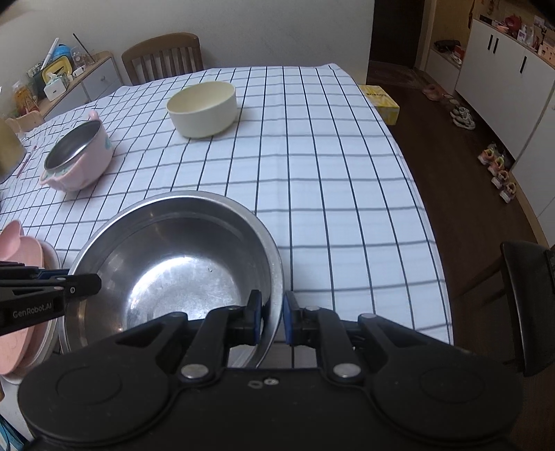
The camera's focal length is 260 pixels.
### Find the distance between the large steel bowl at <173, 257> and the camera. Report lengths in meters.
0.205 m from the camera.

### Distance of the steel liner at <71, 144> from camera < 0.2 m?
no

### Taking depth into account, what's the distance between the steel liner at <71, 144> and the cluttered sideboard at <76, 82>? Report lengths in meters.
roughly 0.765 m

### Let me know the depth of the point at <451, 52>. Report lengths in meters.
Looks like 1.578 m.

### Would you say the point at <361, 183> is behind the wooden chair at <163, 56>, depth-wise, from the camera's view?
no

### which of the cluttered sideboard at <76, 82> and the point at <482, 229> does the camera see from farther away
That's the point at <482, 229>.

### How much greater is the camera distance to the point at <164, 87> than to the point at <95, 308>? Report lengths in meters.
0.349 m.

### Quick one: depth of the point at <426, 135>? Report lengths in meters.
Maybe 1.524 m.

